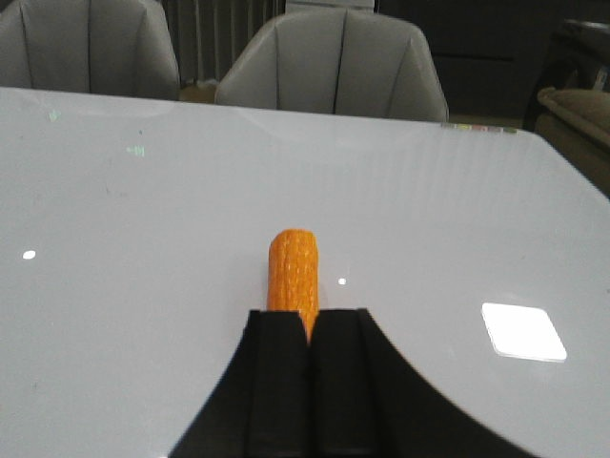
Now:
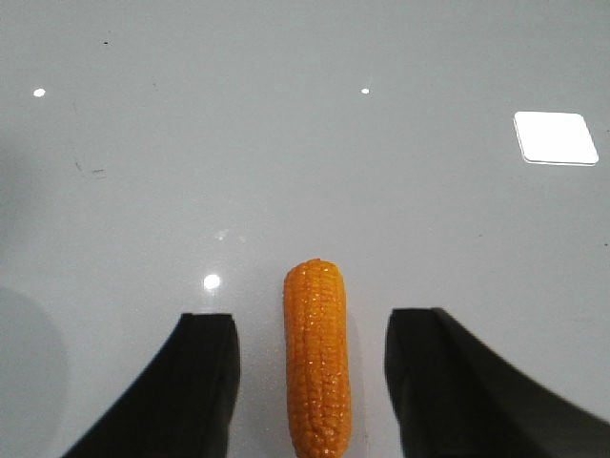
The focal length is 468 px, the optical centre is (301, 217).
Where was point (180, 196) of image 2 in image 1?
[189, 210]
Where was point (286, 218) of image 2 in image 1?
[273, 227]
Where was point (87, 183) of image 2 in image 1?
[114, 198]
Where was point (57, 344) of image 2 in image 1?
[75, 280]
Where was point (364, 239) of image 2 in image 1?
[335, 242]
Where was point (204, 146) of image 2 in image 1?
[211, 187]
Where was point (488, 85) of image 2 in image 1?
[433, 174]
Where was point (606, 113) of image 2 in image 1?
[522, 193]
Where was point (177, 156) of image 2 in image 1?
[189, 190]
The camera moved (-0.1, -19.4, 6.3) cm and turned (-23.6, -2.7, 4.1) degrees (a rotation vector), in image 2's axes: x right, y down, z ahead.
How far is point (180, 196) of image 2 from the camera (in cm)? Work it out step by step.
In image 1: (189, 210)
Lens distortion: small
With the camera's turn undone = (189, 210) rotated by (23.6, 2.7, -4.1) degrees = (195, 14)
Parallax in y = 14 - 196 = -182 px
Pixels from centre = 14 - 217 = -203 px
Depth = (focal length * move down - pixels from centre * move ahead) / parallax = (468 * (-19.4) - (-203) * 6.3) / (-182) = (-9079.2 - (-1278.9)) / (-182) = -7800.3 / (-182) = 42.9 cm
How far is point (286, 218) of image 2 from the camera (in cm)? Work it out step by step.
In image 1: (273, 227)
Lens distortion: small
With the camera's turn undone = (273, 227) rotated by (23.6, 2.7, -4.1) degrees = (288, 26)
Parallax in y = 26 - 218 = -192 px
Pixels from centre = 26 - 217 = -191 px
Depth = (focal length * move down - pixels from centre * move ahead) / parallax = (468 * (-19.4) - (-191) * 6.3) / (-192) = (-9079.2 - (-1203.3)) / (-192) = -7875.9 / (-192) = 41.0 cm
